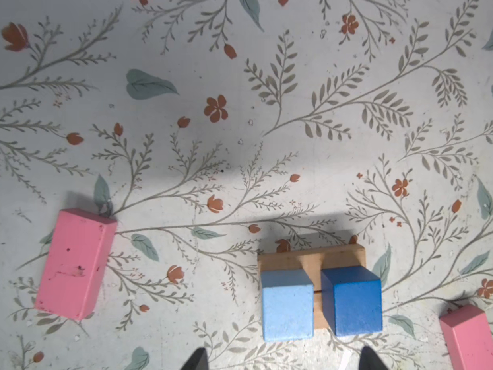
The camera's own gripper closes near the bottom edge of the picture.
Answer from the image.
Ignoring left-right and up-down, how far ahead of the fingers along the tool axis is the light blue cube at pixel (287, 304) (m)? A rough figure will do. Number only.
0.05
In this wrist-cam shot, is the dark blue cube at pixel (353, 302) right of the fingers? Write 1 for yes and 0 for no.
1
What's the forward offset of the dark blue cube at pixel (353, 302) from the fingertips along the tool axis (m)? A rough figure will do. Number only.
0.06
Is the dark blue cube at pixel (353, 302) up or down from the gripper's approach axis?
down
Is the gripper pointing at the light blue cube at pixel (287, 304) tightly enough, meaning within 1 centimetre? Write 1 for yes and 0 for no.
0
